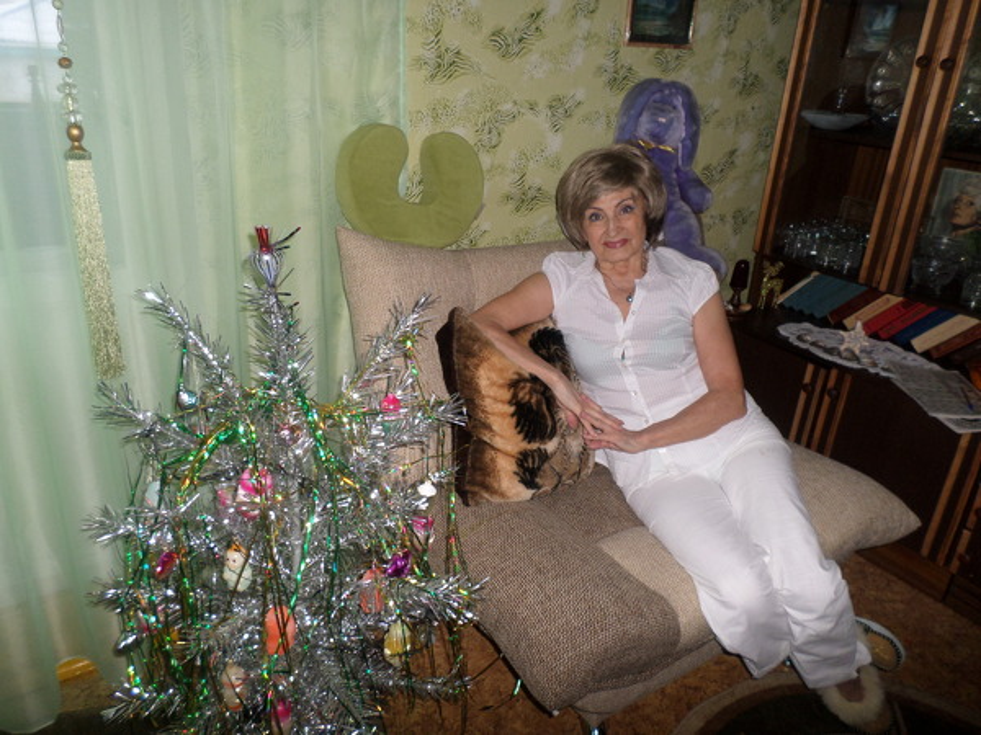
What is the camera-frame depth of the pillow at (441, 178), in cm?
154.9
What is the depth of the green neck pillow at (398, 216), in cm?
154.9
